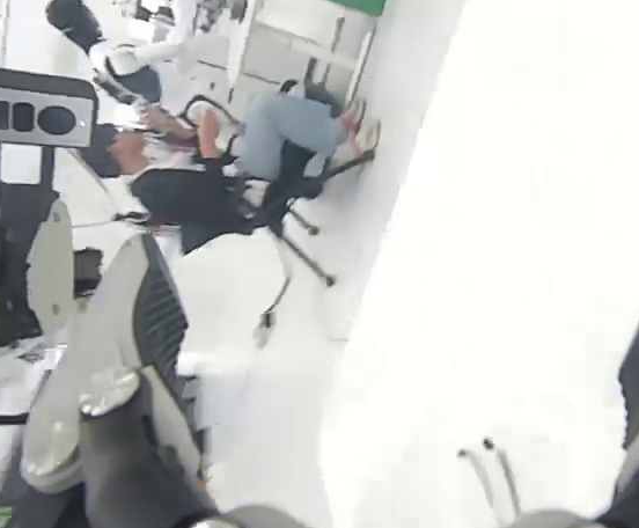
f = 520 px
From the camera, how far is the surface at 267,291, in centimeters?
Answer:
391.4cm, roughly.
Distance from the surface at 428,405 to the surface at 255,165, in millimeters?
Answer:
approx 2025mm
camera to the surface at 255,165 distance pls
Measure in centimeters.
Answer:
Looks like 231.7cm.
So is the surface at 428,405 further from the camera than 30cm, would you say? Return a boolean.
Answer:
True
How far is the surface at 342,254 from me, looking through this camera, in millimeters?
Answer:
Maybe 2652mm.
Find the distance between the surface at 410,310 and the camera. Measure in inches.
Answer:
It's roughly 17.8in from the lens.
